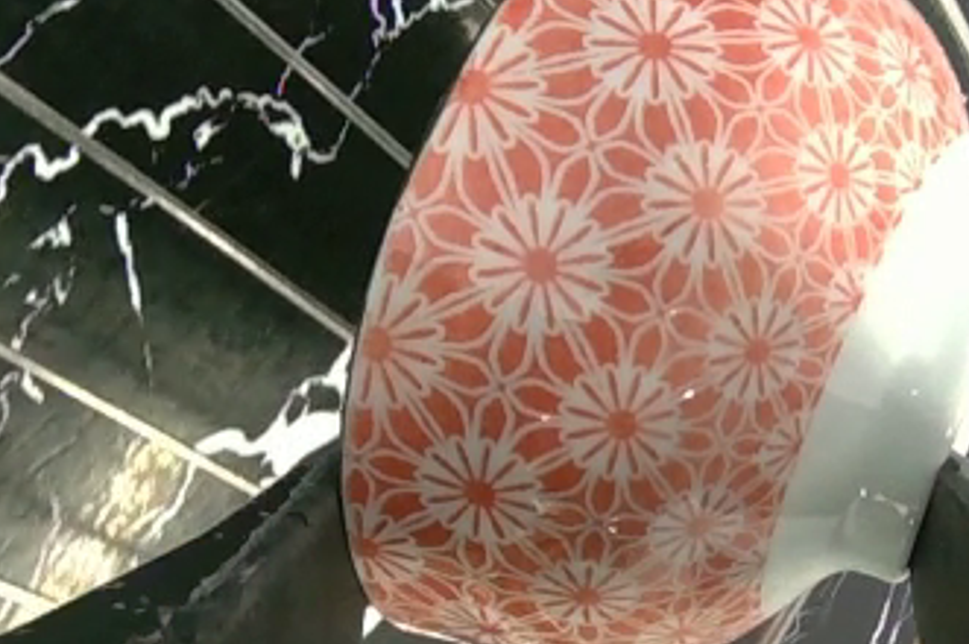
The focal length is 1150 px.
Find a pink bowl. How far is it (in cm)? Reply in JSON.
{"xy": [698, 291], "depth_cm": 11.5}
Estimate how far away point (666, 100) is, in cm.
11.7
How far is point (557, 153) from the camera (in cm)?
11.5
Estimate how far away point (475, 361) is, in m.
0.116
